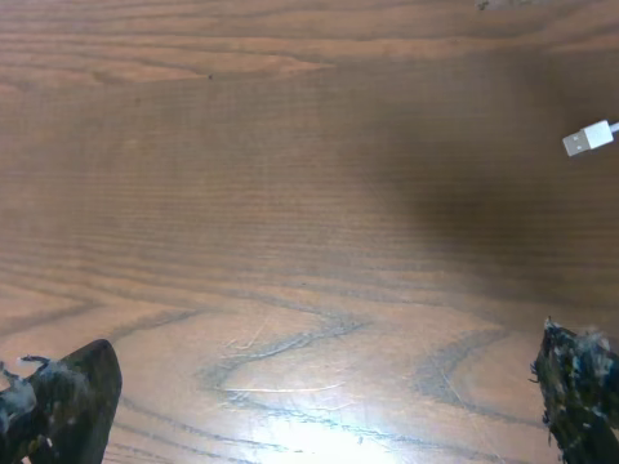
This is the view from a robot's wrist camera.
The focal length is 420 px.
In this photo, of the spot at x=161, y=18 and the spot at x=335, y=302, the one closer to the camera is the spot at x=335, y=302.
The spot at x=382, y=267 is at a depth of 264 millimetres.
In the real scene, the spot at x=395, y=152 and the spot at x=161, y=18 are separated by 232 millimetres, point to point.
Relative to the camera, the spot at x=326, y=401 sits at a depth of 254 millimetres.
